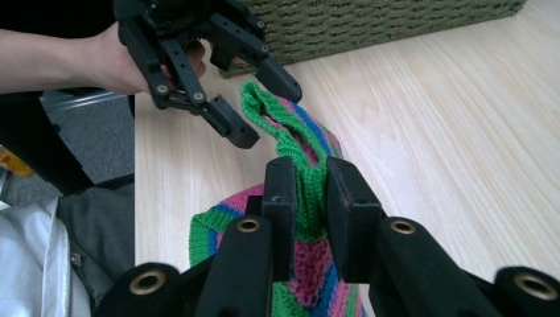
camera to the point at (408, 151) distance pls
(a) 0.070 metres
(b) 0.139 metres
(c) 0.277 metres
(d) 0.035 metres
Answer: c
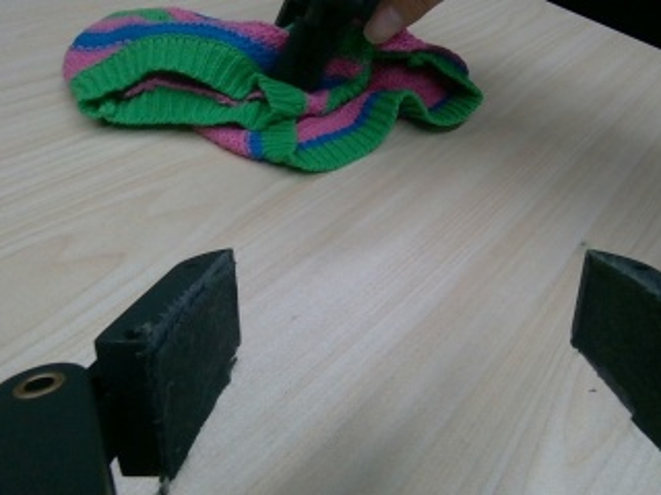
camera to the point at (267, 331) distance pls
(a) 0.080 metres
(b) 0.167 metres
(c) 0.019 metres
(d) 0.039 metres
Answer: b
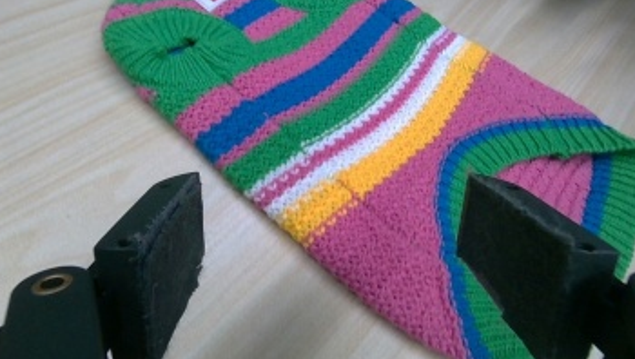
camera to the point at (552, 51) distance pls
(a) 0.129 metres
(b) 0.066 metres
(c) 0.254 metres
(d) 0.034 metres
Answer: c
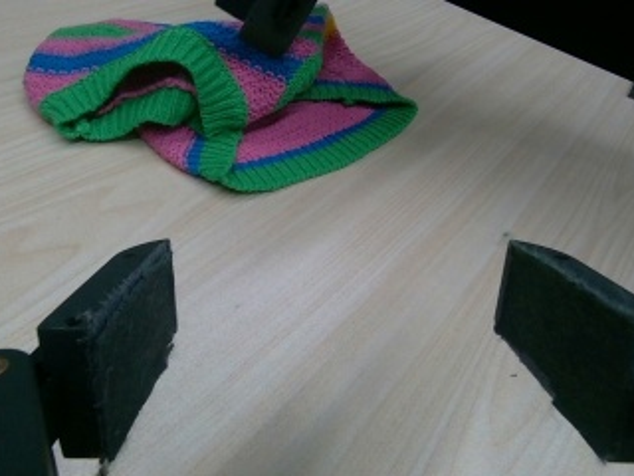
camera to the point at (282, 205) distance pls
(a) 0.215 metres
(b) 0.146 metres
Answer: a
